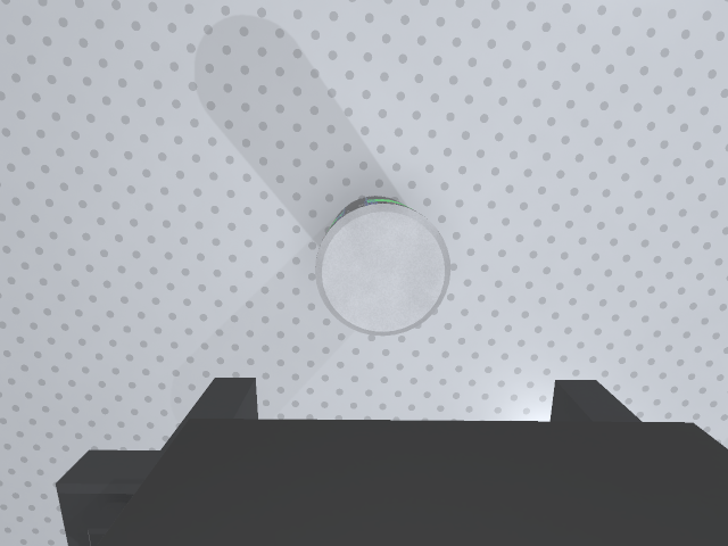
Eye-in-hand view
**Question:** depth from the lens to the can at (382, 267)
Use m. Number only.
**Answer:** 0.220

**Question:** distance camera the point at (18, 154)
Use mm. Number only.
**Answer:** 310

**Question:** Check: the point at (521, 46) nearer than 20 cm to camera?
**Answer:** no

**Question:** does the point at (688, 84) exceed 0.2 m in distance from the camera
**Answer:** yes

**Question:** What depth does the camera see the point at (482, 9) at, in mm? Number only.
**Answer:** 292

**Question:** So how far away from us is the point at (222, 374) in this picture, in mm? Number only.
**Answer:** 351

